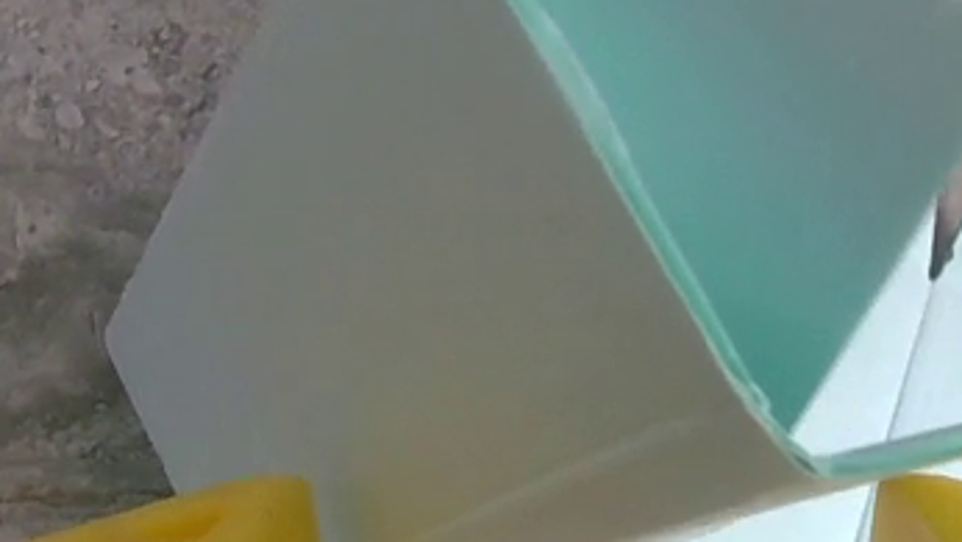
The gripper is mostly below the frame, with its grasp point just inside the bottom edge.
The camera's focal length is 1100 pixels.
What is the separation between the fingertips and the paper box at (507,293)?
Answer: 3 cm
